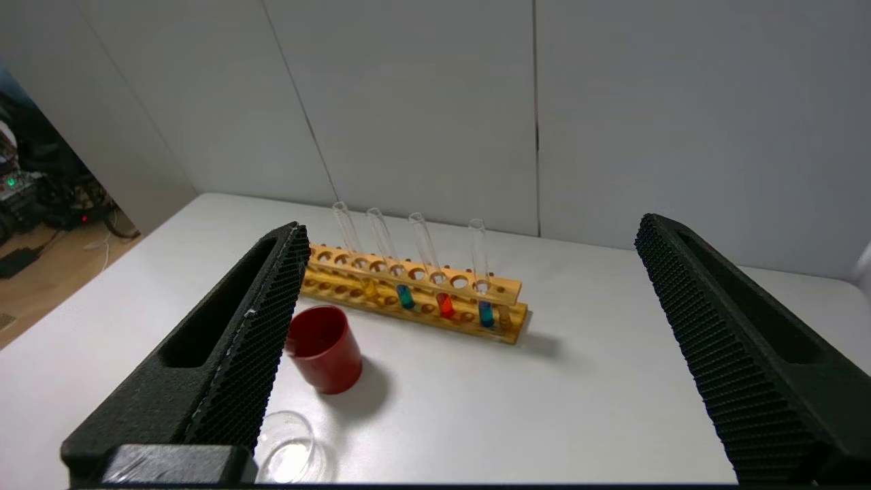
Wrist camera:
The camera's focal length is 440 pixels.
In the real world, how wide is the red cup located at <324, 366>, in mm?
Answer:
about 71 millimeters
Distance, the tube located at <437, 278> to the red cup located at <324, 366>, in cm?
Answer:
about 17.4 centimeters
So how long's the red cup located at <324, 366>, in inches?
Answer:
about 4.4 inches
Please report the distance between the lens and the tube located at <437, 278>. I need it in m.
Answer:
about 0.571 meters
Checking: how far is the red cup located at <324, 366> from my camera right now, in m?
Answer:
about 0.515 meters
